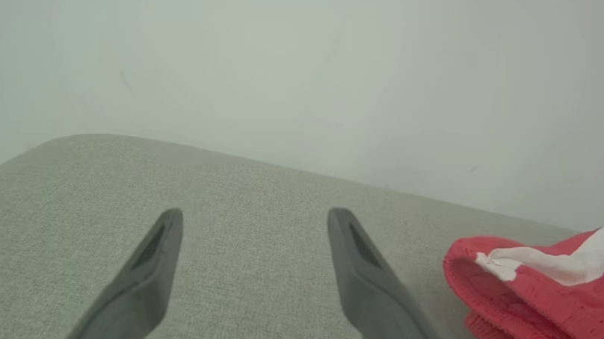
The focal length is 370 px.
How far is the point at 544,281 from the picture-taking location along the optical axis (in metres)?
0.20

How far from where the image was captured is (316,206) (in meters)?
0.35

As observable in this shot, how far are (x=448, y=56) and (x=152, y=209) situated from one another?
1.434ft

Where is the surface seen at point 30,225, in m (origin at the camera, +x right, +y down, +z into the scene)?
(-0.203, 0.042, 0.246)

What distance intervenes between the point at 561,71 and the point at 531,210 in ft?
0.71

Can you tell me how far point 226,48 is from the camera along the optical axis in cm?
51.8

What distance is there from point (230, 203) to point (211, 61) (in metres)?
0.29

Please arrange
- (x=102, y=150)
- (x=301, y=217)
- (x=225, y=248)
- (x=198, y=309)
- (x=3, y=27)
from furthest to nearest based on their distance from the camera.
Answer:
(x=3, y=27) → (x=102, y=150) → (x=301, y=217) → (x=225, y=248) → (x=198, y=309)

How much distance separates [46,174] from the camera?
1.030 feet

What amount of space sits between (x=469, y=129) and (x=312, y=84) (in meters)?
0.24

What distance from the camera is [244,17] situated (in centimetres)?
50.2

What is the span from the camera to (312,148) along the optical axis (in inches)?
22.87

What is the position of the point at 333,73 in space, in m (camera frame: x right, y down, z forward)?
(0.042, -0.135, 0.534)

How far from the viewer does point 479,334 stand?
0.738 feet

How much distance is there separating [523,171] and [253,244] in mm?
491

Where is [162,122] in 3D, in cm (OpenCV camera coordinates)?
(-22.1, -7.5, 56.3)

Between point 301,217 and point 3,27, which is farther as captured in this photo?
point 3,27

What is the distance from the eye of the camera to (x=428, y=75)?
536mm

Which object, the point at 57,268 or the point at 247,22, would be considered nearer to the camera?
the point at 57,268

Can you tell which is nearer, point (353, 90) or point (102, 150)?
point (102, 150)

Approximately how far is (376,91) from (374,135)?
0.07m

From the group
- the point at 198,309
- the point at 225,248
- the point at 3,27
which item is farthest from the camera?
the point at 3,27

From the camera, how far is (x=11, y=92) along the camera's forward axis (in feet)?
1.78
